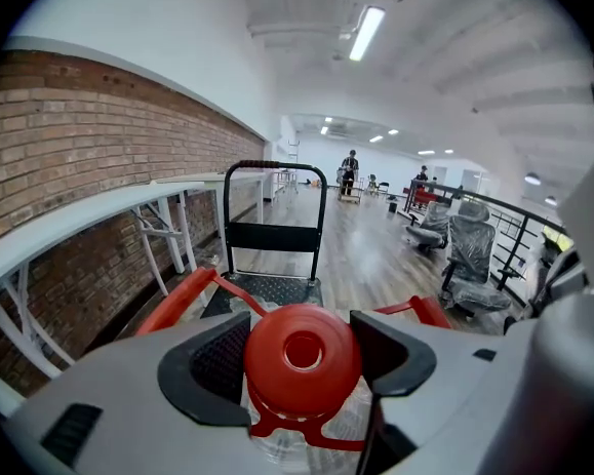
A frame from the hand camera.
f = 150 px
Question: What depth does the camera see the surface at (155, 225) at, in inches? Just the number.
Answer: 35

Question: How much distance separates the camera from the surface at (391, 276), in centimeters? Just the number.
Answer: 132

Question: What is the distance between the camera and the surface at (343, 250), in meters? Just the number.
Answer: 1.74

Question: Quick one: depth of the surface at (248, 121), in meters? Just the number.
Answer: 1.88

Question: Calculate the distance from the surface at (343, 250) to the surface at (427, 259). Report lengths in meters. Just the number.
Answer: 1.17

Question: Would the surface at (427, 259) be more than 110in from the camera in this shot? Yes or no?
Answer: no

